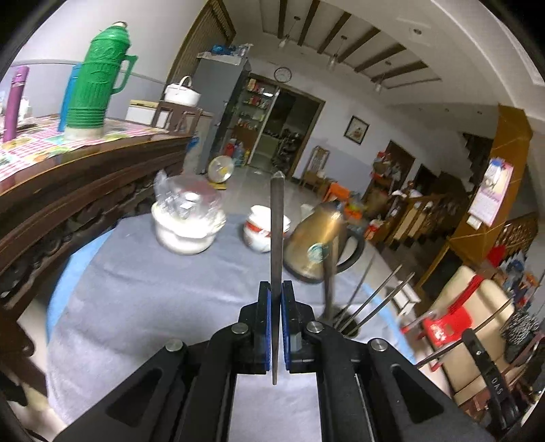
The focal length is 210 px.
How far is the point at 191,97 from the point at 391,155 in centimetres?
476.7

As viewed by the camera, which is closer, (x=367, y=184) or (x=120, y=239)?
(x=120, y=239)

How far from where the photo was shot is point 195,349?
7.1cm

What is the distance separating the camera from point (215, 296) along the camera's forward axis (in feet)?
1.329

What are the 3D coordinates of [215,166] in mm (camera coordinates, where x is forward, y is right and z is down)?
(2423, -695, -831)

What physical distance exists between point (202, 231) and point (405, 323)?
6.627 feet

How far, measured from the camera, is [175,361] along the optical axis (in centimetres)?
5.9

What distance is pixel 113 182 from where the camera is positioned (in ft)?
1.318

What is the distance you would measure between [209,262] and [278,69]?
4.669 m

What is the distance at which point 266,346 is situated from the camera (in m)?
0.075

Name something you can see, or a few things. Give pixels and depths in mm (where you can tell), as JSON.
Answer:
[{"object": "wooden sideboard", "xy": [67, 190]}, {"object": "gold kettle", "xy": [317, 244]}, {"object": "plastic bag", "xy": [192, 195], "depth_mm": 411}, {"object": "green thermos", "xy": [98, 82]}, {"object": "utensil holder", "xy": [343, 322], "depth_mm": 356}, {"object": "red chair", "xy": [450, 319]}]

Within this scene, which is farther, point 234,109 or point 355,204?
point 355,204

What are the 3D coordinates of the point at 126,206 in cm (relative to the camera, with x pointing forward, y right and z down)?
(51.0, -43.3, -8.2)

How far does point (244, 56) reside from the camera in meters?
2.034

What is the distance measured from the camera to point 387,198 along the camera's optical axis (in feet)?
14.413

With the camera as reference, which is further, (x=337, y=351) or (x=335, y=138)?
(x=335, y=138)

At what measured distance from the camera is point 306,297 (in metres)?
0.516

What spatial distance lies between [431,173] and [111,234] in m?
6.525
